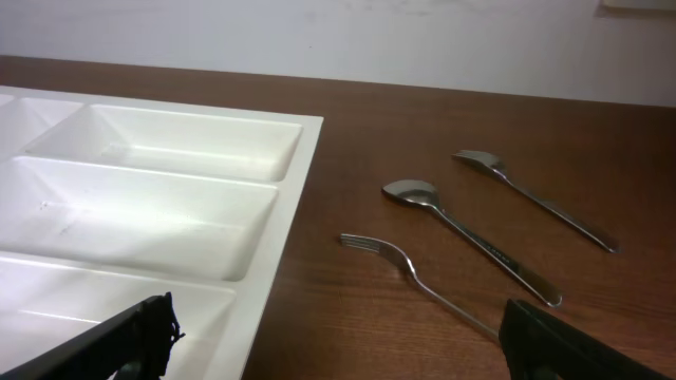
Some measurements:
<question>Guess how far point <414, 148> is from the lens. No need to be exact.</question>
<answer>Roughly 44 cm</answer>
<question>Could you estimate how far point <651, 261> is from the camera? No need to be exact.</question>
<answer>Roughly 31 cm</answer>
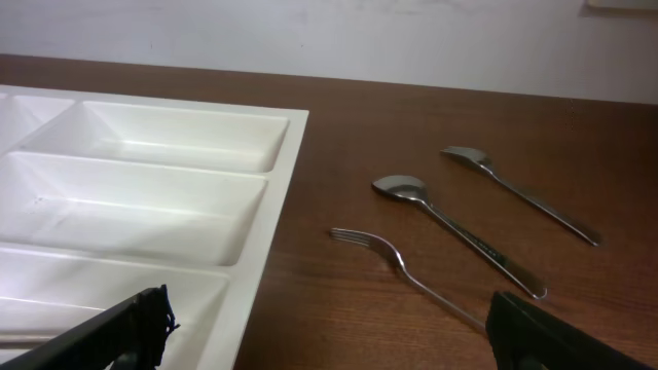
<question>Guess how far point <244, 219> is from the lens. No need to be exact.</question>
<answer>Roughly 31 cm</answer>
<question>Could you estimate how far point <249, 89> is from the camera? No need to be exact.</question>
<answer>Roughly 54 cm</answer>
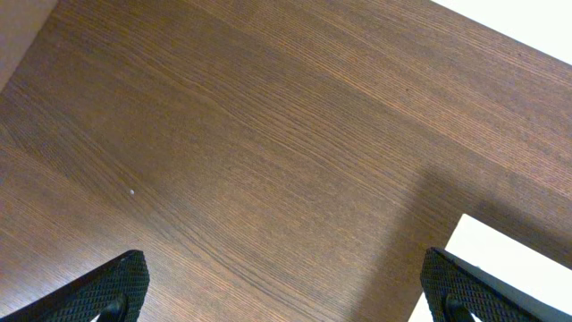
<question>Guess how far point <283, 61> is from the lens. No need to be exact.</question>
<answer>Roughly 37 cm</answer>
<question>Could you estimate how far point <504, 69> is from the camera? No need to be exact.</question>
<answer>Roughly 35 cm</answer>
